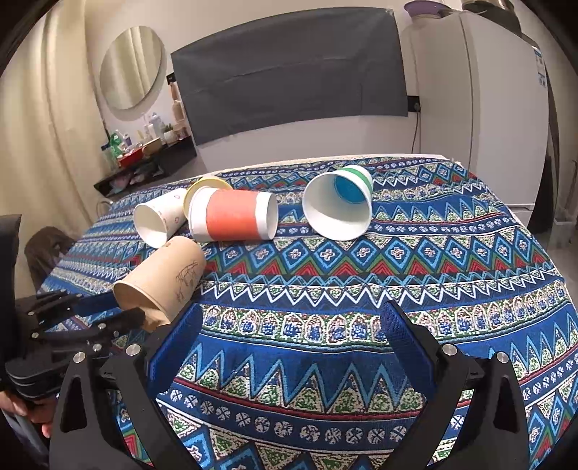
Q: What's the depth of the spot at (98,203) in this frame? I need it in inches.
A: 38.0 inches
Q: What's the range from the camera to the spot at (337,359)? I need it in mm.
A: 137 millimeters
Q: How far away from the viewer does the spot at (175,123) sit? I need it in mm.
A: 1036 millimeters
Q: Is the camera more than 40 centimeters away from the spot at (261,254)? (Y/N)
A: N
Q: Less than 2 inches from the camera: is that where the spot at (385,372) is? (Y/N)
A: N
